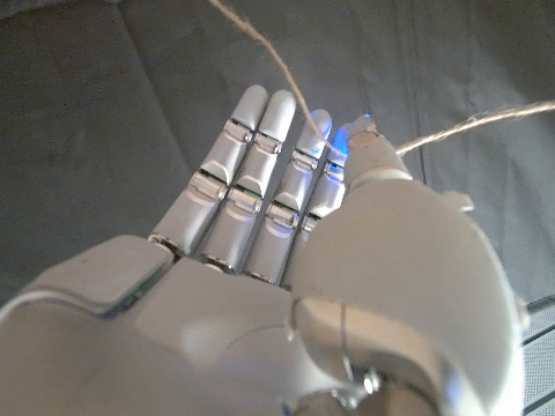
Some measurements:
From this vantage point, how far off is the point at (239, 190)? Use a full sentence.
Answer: The estimated depth of the point at (239, 190) from the camera is 10.9 centimeters.
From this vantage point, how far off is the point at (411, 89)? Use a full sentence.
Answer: The estimated depth of the point at (411, 89) from the camera is 42.6 centimeters.
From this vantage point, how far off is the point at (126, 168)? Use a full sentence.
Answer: The estimated depth of the point at (126, 168) from the camera is 36.7 centimeters.
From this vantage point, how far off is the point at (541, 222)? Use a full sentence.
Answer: The estimated depth of the point at (541, 222) from the camera is 55.7 centimeters.
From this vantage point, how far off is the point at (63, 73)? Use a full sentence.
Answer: The estimated depth of the point at (63, 73) from the camera is 32.7 centimeters.
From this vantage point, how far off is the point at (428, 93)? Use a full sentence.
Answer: The estimated depth of the point at (428, 93) from the camera is 43.4 centimeters.
